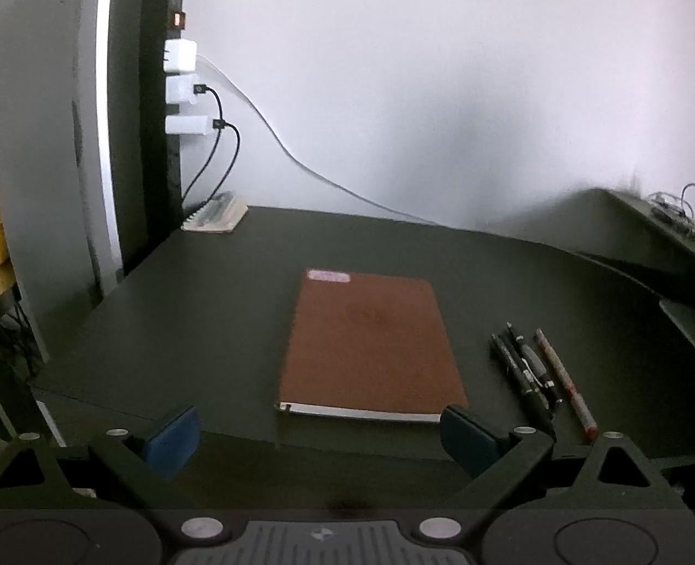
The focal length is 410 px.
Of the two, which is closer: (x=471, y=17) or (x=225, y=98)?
(x=471, y=17)

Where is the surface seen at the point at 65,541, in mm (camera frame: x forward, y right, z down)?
(42, -44, 40)

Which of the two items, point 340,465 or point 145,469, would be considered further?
point 340,465

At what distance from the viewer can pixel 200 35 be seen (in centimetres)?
53.9

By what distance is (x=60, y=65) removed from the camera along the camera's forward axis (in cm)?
36.9

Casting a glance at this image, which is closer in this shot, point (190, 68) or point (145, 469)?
point (145, 469)

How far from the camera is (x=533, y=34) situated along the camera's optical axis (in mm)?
510

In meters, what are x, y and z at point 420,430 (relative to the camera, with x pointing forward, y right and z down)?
(0.286, 0.056, 0.110)

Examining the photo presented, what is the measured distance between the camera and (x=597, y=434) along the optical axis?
0.929 ft

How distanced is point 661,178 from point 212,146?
2.715ft

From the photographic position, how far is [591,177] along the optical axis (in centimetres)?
61.1

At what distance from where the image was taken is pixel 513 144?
602 mm

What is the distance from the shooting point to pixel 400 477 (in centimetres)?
27.5

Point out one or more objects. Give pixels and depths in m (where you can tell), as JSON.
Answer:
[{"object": "raised shelf", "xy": [675, 250]}, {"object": "brown notebook", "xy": [368, 343], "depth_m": 0.357}, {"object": "dark desk", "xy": [209, 321], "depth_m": 0.381}, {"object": "small notepad", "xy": [214, 215], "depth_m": 0.587}]

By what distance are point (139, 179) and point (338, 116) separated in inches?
12.66

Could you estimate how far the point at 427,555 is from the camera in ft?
0.160

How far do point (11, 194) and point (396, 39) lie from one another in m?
0.629

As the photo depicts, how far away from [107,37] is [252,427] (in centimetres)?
48.7
